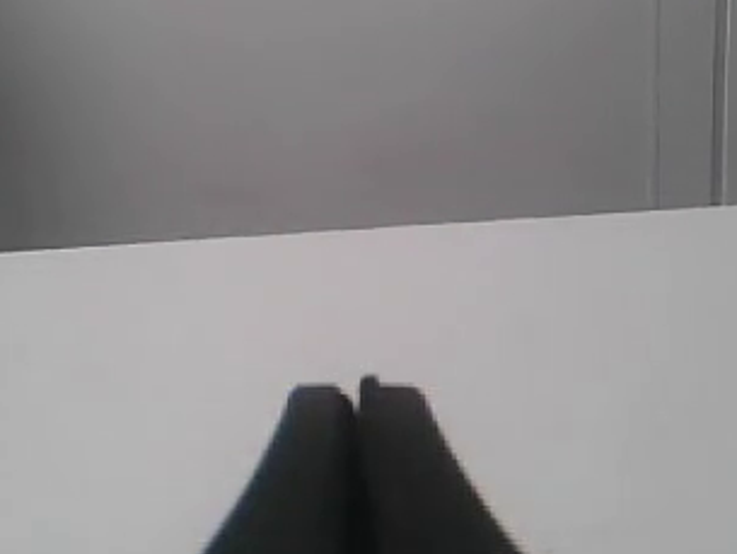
(1) distance camera the surface at [716, 257]
Measure in inches. Number only.
Solution: 27.9
(2) Depth reading at the surface at [612, 426] (inches)? Number only.
Solution: 21.3
(3) From this vantage point, how far off is the surface at [566, 400] (inches)? Number only.
Solution: 22.3
(4) What's the distance from my viewpoint to the surface at [445, 293] (inches)? Number only.
Solution: 27.0
